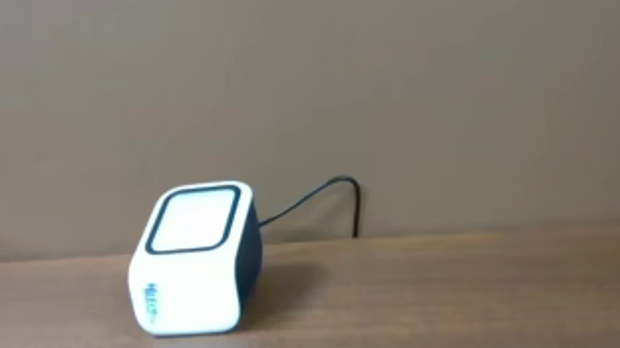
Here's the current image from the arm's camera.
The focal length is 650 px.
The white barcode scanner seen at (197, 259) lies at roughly 50 cm from the camera.
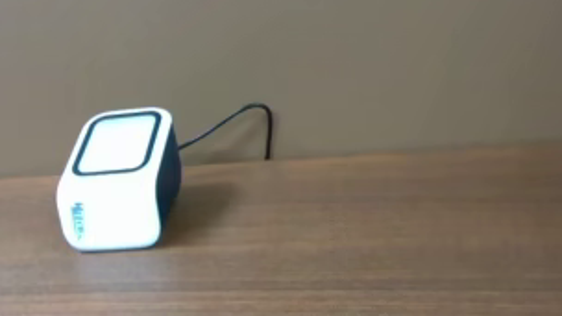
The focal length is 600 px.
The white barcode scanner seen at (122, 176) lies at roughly 50 cm from the camera.
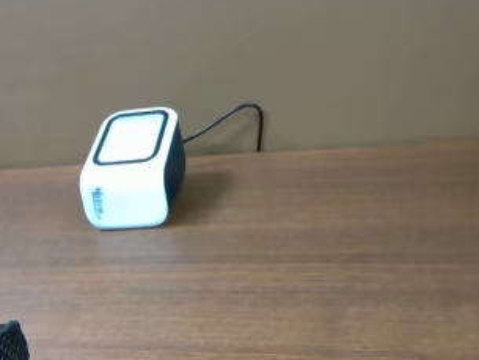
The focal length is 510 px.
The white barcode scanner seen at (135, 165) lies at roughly 50 cm from the camera.
